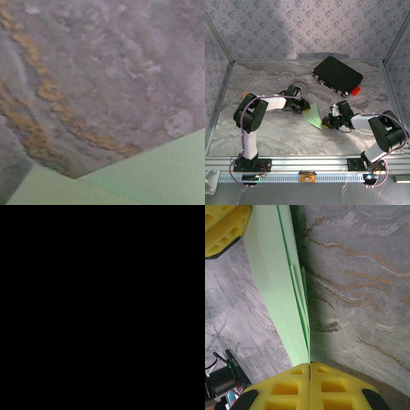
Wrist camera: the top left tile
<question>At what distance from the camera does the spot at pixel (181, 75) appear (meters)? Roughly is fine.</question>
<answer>Roughly 0.07 m from the viewpoint.</answer>
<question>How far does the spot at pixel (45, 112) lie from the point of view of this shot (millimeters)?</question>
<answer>Somewhere near 64 mm.</answer>
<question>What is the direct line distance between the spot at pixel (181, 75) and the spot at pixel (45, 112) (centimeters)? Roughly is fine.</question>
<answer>It comes to 3 cm.</answer>
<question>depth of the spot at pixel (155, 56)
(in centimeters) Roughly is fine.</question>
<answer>It's 7 cm away.</answer>
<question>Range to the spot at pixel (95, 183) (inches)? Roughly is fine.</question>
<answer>It's 3 in away.</answer>
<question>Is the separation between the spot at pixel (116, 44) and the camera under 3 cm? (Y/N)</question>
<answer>N.</answer>
